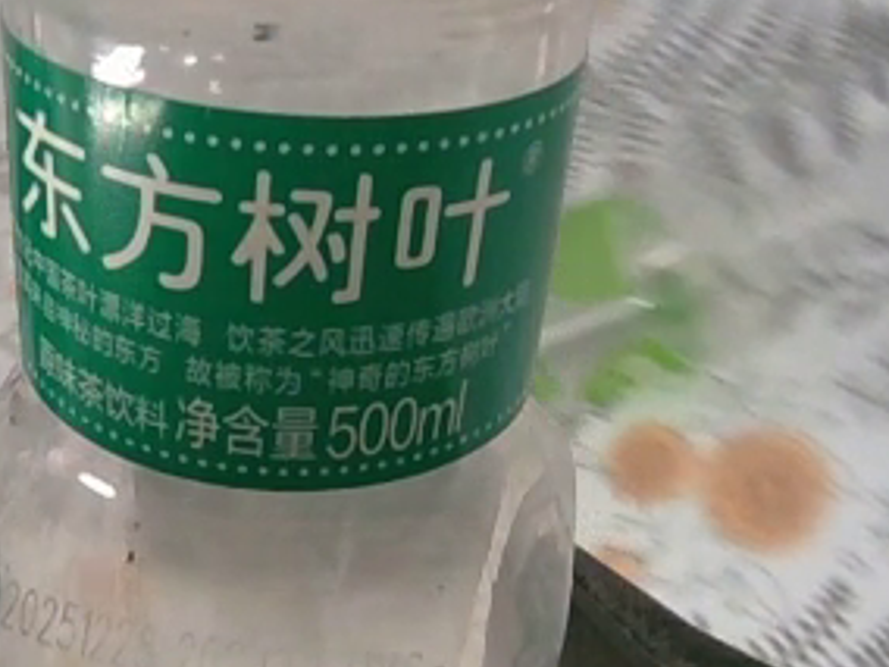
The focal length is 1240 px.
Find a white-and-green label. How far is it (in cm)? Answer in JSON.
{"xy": [277, 299], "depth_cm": 8.6}
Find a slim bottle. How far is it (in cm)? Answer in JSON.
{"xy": [230, 652], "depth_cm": 9.5}
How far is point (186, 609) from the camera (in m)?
0.10
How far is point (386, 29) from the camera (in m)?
0.08
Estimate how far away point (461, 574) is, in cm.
10.0
